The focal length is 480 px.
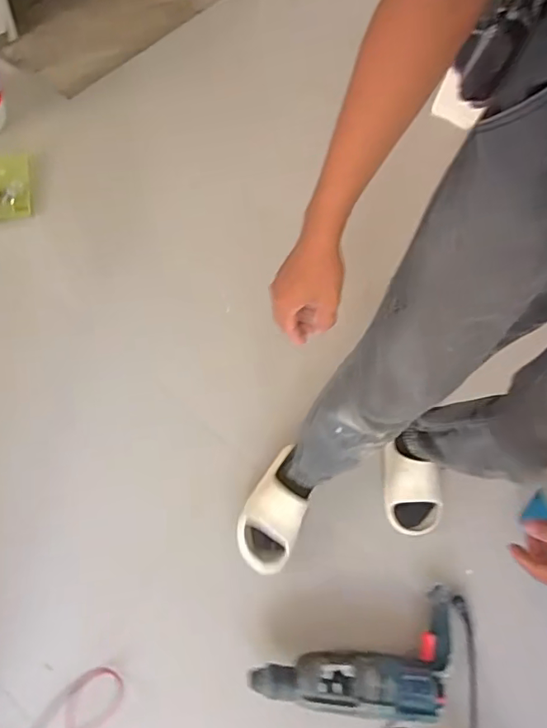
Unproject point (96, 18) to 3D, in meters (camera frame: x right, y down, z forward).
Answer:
(-0.727, -1.419, 1.728)

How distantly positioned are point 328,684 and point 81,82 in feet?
6.488

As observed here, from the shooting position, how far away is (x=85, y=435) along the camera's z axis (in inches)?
41.41

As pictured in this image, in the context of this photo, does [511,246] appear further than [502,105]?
Yes

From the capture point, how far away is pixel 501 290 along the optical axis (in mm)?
530

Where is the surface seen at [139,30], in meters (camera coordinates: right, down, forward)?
(-0.578, -1.433, 1.837)

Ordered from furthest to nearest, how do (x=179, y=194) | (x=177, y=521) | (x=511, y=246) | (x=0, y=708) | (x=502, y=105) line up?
(x=179, y=194) → (x=177, y=521) → (x=0, y=708) → (x=511, y=246) → (x=502, y=105)

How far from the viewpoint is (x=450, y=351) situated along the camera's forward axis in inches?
22.67

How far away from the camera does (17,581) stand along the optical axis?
0.892 metres

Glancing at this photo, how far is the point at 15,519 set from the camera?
3.011ft

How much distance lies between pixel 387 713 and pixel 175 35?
7.033 feet

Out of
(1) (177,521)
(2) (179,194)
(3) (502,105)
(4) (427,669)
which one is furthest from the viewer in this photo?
(2) (179,194)

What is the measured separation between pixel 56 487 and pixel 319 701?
0.607 metres

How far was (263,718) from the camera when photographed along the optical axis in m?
0.937

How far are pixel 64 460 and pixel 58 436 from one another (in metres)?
0.053

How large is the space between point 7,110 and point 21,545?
1308mm

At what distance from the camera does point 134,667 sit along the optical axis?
91.2cm

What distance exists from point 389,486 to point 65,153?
4.734ft

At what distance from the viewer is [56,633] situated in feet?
2.914

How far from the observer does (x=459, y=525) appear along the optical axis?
110.4 centimetres

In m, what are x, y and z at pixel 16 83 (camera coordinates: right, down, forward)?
(-0.923, -1.009, 1.496)

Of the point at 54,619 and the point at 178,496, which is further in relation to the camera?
the point at 178,496

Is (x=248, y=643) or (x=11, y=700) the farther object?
(x=248, y=643)
